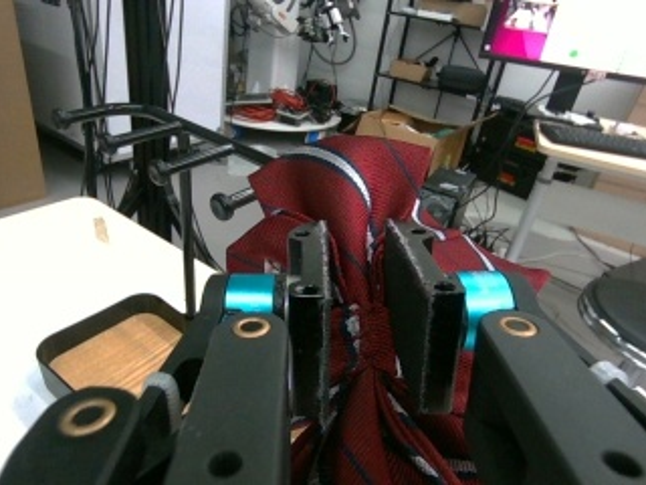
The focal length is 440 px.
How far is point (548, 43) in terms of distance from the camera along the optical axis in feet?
4.36

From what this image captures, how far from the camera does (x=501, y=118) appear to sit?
2.46 m

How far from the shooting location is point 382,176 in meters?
0.12

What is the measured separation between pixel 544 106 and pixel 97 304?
4.990 feet

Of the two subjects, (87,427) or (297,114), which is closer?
(87,427)

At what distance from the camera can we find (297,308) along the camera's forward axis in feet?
0.25

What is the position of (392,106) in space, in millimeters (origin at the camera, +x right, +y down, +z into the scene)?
(463, -912, 2948)

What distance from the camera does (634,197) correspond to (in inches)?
60.86

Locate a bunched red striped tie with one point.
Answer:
(358, 203)

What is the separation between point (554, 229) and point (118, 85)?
2109mm

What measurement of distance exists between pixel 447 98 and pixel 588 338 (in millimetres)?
1871

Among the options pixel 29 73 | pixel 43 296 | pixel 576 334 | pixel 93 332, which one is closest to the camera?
pixel 93 332

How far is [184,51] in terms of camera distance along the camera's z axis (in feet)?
6.35

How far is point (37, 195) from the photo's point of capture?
1.68 metres

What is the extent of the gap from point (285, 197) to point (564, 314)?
1770 mm

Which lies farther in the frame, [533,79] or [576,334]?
[533,79]

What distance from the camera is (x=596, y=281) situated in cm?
101.2

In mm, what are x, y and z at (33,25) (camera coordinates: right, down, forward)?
(-1228, -919, 1803)
